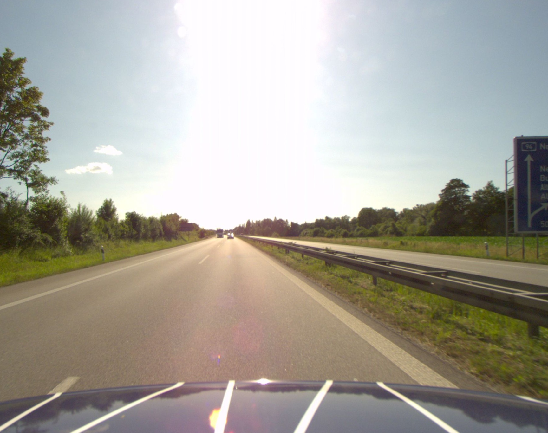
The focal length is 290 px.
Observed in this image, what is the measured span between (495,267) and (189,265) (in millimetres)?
14800

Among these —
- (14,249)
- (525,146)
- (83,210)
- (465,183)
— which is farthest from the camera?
(465,183)

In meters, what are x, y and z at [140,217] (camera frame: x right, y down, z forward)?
(-17.54, 0.10, 35.12)

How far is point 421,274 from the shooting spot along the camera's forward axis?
38.5 feet

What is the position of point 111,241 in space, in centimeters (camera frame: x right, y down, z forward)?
(-1654, 251, 2673)

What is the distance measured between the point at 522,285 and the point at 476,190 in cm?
8154

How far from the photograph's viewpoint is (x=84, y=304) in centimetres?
653

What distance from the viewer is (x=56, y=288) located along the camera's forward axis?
8714mm

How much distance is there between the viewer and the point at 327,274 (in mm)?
10500

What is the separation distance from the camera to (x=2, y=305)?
21.1ft

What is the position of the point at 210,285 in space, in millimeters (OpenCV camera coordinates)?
(-2165, 2238, 8993)

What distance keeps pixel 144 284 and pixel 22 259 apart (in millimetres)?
9940

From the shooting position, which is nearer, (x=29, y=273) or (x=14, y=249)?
(x=29, y=273)

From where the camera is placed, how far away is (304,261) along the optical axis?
1497 cm

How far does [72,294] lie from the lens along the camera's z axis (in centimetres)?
759

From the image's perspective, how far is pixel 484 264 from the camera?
16.8m

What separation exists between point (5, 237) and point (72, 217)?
7.69m

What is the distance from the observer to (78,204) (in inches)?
855

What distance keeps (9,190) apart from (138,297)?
13390 mm

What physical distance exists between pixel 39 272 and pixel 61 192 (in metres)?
10.6

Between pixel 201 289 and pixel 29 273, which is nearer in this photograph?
pixel 201 289

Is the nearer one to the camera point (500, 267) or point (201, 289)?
point (201, 289)

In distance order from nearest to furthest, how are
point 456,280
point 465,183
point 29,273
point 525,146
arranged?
point 456,280 < point 29,273 < point 525,146 < point 465,183
